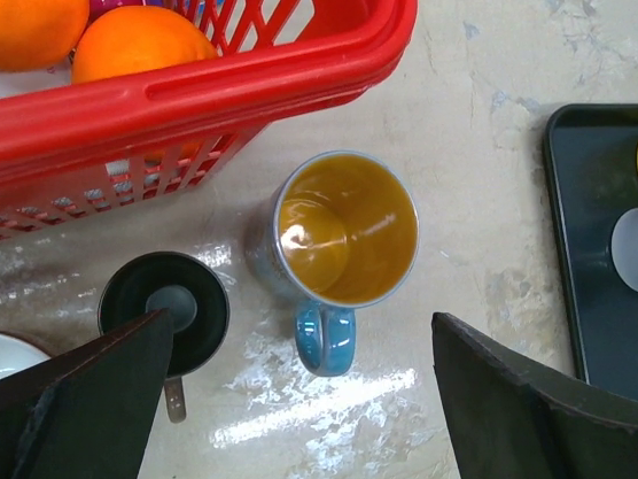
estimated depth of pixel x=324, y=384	345 mm
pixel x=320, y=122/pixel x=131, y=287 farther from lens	Pixel x=320, y=122
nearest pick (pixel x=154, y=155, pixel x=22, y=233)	Pixel x=154, y=155
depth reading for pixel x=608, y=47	468 mm
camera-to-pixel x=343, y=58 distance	110 mm
